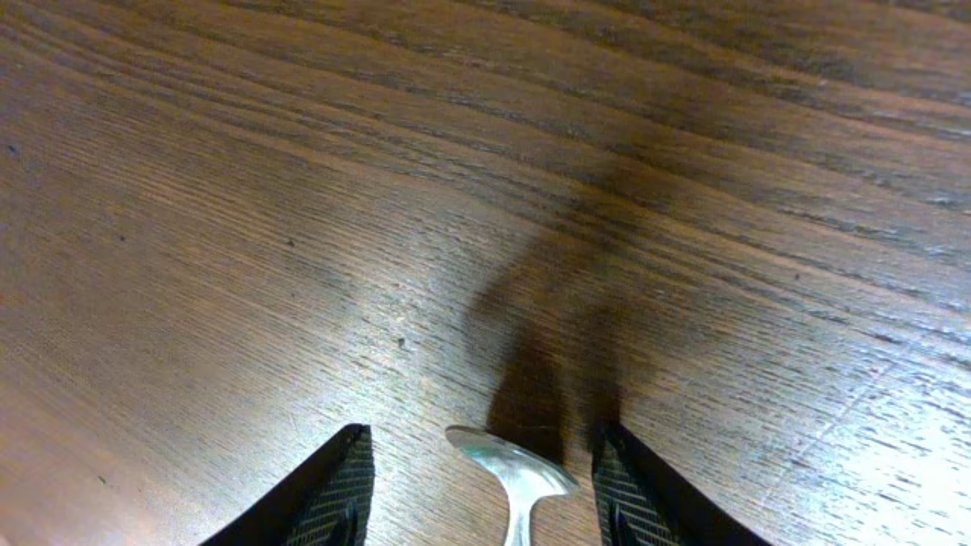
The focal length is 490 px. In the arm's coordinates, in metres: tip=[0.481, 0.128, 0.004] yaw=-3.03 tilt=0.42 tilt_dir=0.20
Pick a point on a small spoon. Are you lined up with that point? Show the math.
Small spoon: pixel (534, 478)
Spot straight below the gripper: (507, 405)
Gap right in the image: about 0.008 m
Gap up in the image: about -0.015 m
Image right, in the arm's axes = (cos(yaw), sin(yaw)) = (cos(-3.03), sin(-3.03)) = (-0.994, -0.111)
Image up, in the arm's axes = (-sin(yaw), cos(yaw)) = (0.111, -0.994)
Move = gap right * image right + gap up * image up = 0.008 * (-0.994, -0.111) + (-0.015) * (0.111, -0.994) = (-0.010, 0.014) m
Target = tip + move = (0.481, 0.128) + (-0.010, 0.014) = (0.471, 0.142) m
Distance to move = sqrt((-0.010)^2 + 0.014^2) = 0.017 m
Lined up (within 0.02 m)? 0.017 < 0.02, so yes
